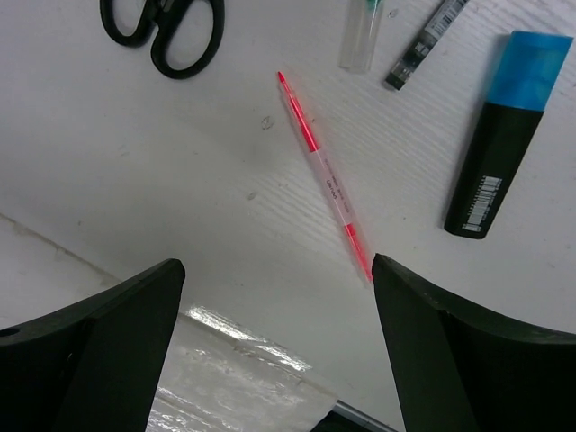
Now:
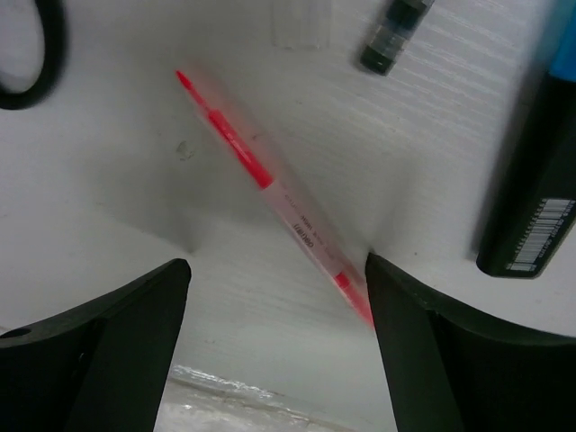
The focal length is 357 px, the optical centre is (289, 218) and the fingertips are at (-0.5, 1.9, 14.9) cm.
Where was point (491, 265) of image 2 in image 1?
[453, 226]
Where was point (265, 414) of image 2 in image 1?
[265, 367]
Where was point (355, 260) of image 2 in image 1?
[362, 217]
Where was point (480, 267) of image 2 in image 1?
[446, 229]
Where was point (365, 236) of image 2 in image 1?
[372, 201]
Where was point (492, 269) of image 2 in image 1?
[454, 229]
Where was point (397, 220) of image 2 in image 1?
[394, 191]
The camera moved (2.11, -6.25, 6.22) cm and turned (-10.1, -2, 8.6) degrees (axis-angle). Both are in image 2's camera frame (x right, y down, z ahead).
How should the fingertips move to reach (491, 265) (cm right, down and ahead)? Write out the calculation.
Match in image 1: (453, 226)
Lens distortion: small
Without the rotation = (453, 226) rotated by (10.1, 2, -8.6) degrees = (466, 136)
Parallax in y = 136 − 265 = -129 px
Pixels from centre = 136 − 218 = -82 px
Depth = (focal length × move down − pixels from centre × move ahead) ÷ parallax = (357 × (-6.25) − (-82) × 6.22) ÷ (-129) = (-2231.25 − (-510.04)) ÷ (-129) = -1721.21 ÷ (-129) = 13.3 cm
Right of the camera = (x − centre x) × depth ÷ focal length = (491 − 289) × 13.3 ÷ 357 = 7.5 cm
Down from the camera = (y − centre y) × depth ÷ focal length = (265 − 218) × 13.3 ÷ 357 = 1.8 cm
From the fingertips = (right, down, depth) − fingertips = (7.5, 1.8, 13.3) − (-0.5, 1.9, 14.9) = (8.0, -0.1, -1.6) cm
Between the fingers? no
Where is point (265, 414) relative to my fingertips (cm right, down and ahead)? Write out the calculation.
Match in image 1: (265, 367)
Lens distortion: small
Without the rotation = (265, 367) rotated by (10.1, 2, -8.6) degrees = (295, 298)
Parallax in y = 298 − 414 = -116 px
Pixels from centre = 298 − 218 = 80 px
Depth = (focal length × move down − pixels from centre × move ahead) ÷ parallax = (357 × (-6.25) − 80 × 6.22) ÷ (-116) = (-2231.25 − 497.6) ÷ (-116) = -2728.85 ÷ (-116) = 23.5 cm
Right of the camera ≈ -1.6 cm
Down from the camera ≈ 13.1 cm
From the fingertips = (right, down, depth) − fingertips = (-1.6, 13.1, 23.5) − (-0.5, 1.9, 14.9) = (-1.1, 11.2, 8.6) cm
Between the fingers? no
